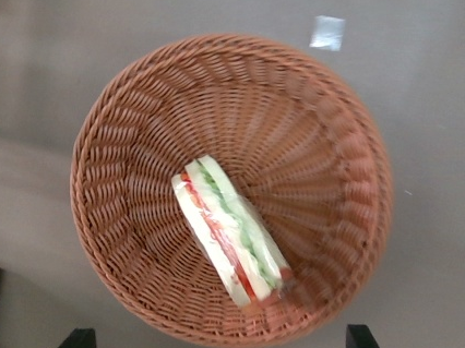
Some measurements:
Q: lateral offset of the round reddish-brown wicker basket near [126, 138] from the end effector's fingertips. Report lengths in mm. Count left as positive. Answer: +108
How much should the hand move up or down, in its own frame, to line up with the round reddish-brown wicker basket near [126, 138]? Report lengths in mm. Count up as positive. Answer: +49
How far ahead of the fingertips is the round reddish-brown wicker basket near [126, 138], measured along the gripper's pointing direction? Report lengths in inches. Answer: 10.4
